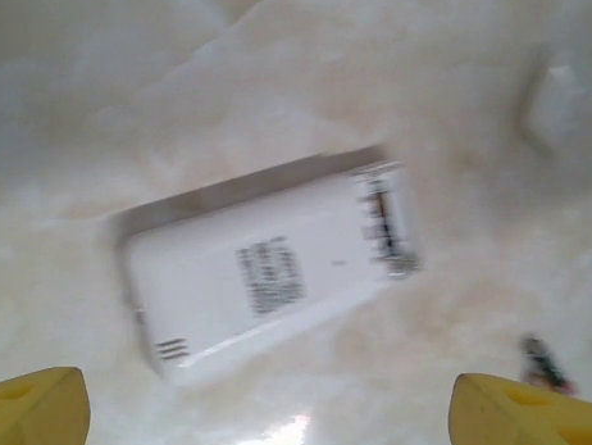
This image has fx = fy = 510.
Would you say the surface at (282, 8) is behind the surface at (417, 432), depth-wise, from the camera's view? (Y/N) N
From where this photo was taken, how far away is the remote near (268, 266) in mm? No need to be exact. 182mm
distance from camera to the surface at (493, 249) in mm? No need to be exact. 274mm
The surface at (106, 81) vs the surface at (536, 58): is the first one nearer the camera? (Y/N) Y
More than 90mm between the camera and the surface at (306, 23)? (Y/N) Y
From this vantage point, how far off is the surface at (442, 168) in mm? No need to be exact. 255mm
